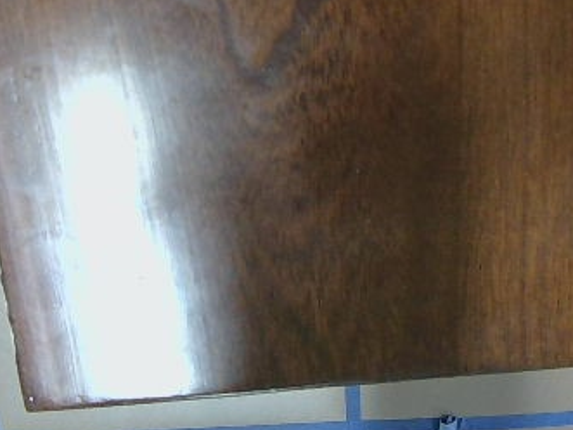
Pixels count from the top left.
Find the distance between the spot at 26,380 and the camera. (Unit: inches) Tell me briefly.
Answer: Somewhere near 12.0in.
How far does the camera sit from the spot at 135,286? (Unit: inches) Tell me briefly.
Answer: Around 11.6in.
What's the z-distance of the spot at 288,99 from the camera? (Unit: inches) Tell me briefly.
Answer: Approximately 10.9in.
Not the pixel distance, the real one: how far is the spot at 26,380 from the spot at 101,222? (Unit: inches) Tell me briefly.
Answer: Estimated: 2.7in.
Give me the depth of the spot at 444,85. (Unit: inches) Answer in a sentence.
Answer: That's 10.8in.
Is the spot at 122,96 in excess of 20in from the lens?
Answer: Nope.
